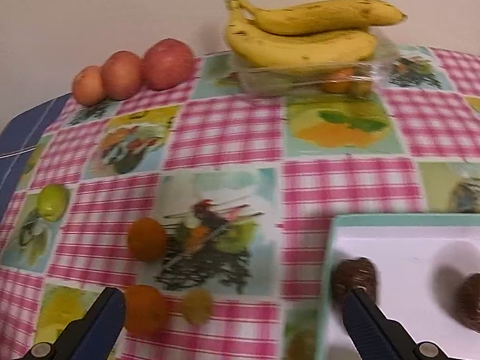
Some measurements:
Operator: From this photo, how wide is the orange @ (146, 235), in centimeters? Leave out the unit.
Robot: 3.3
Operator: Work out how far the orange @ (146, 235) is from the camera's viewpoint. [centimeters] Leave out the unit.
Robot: 22.6
